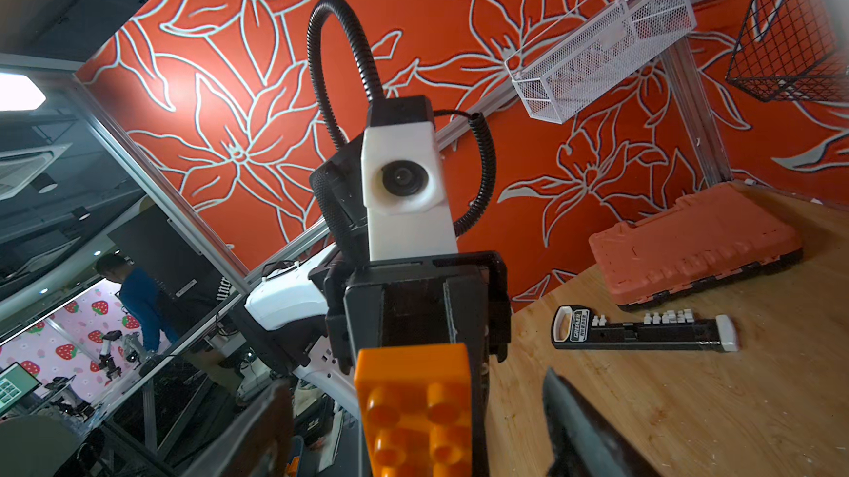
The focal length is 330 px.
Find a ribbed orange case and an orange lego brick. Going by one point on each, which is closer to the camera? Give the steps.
Ribbed orange case: at (712, 238), depth ≈ 56.0 cm
Orange lego brick: at (413, 381), depth ≈ 9.2 cm
Comparison: 9.2 < 56.0
Answer: orange lego brick
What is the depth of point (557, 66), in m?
0.523
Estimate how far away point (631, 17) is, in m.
0.509
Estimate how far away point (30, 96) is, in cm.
50.5
